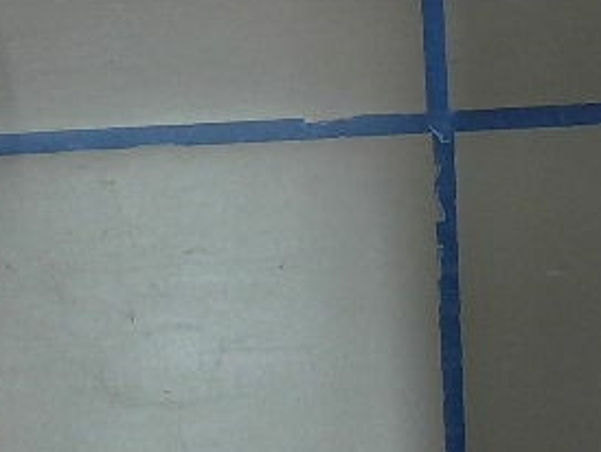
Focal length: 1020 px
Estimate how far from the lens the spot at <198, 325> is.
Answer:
The spot at <198, 325> sits about 492mm away.
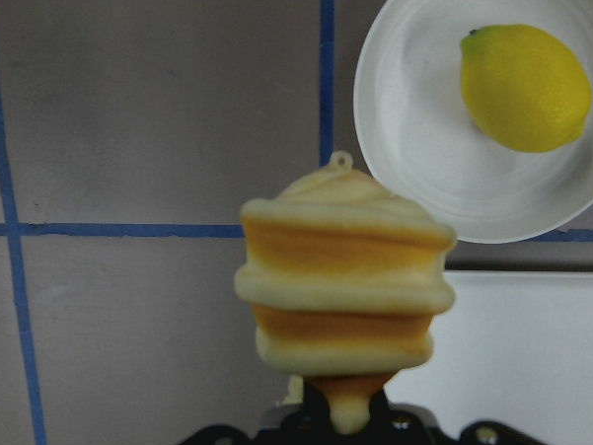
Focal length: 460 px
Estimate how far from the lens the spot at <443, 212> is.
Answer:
The spot at <443, 212> sits about 330mm away.
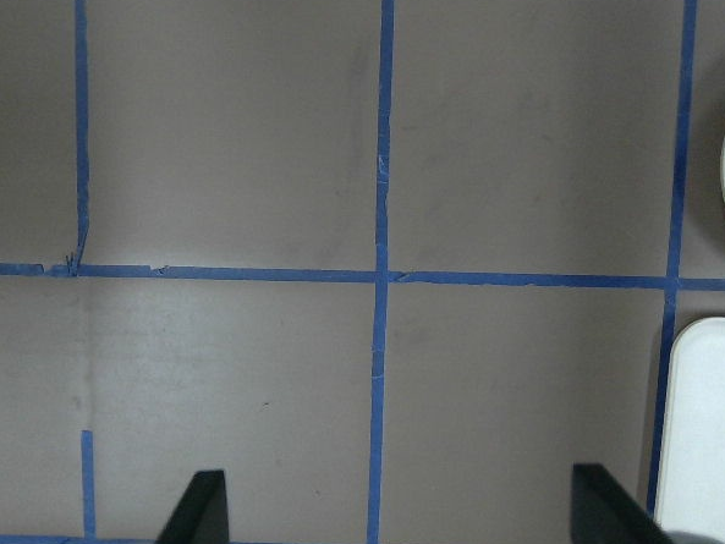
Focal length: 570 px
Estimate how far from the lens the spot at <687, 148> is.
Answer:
The spot at <687, 148> sits about 461mm away.
